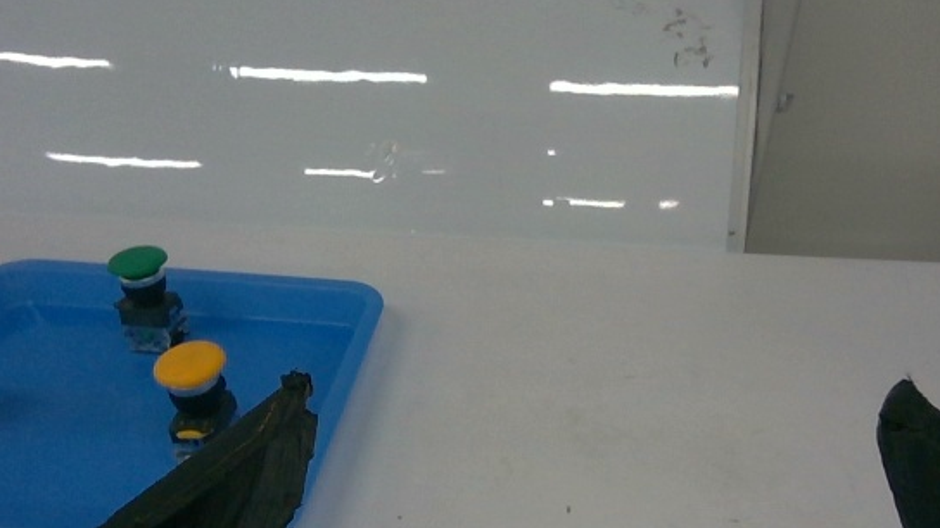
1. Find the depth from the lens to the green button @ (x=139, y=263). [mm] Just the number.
483
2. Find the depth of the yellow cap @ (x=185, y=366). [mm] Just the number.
393
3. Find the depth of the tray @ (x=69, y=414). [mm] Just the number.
457
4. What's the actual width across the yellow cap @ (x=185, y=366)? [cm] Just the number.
3.9
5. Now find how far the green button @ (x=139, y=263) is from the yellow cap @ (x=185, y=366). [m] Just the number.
0.132
